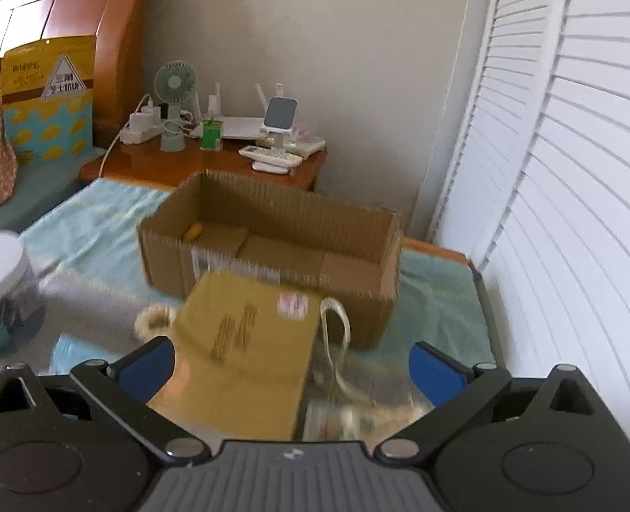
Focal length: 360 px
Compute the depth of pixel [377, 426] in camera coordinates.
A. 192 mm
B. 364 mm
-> A
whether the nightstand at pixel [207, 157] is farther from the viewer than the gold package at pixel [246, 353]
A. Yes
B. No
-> A
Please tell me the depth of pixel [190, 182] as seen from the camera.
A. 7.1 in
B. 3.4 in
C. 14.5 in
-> C
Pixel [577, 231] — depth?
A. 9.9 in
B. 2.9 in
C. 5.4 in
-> A
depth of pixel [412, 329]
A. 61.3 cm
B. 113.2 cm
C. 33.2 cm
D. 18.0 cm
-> C
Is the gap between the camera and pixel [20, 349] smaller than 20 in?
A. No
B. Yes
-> B
